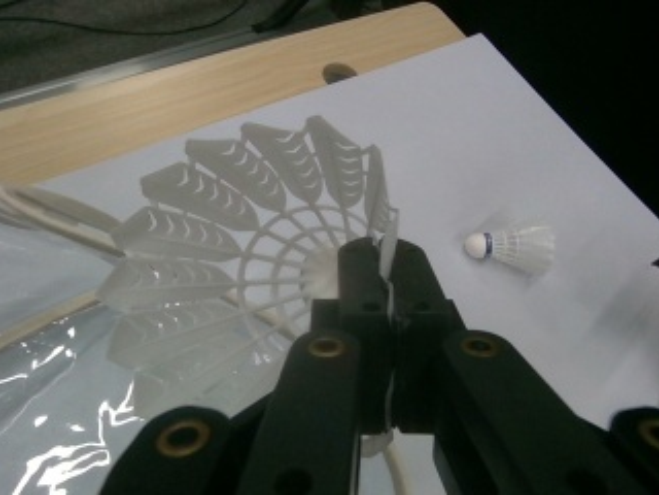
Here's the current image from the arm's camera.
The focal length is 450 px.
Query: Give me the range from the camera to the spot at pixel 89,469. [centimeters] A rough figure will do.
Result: Around 30 centimeters.
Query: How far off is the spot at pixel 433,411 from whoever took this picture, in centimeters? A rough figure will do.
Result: Around 8 centimeters.
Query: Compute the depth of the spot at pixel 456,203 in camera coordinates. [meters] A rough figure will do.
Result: Around 0.49 meters.
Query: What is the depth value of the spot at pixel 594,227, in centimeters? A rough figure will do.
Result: Around 54 centimeters.
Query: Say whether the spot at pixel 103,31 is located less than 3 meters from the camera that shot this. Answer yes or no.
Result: Yes.
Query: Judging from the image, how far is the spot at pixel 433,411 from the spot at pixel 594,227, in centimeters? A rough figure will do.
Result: Around 55 centimeters.
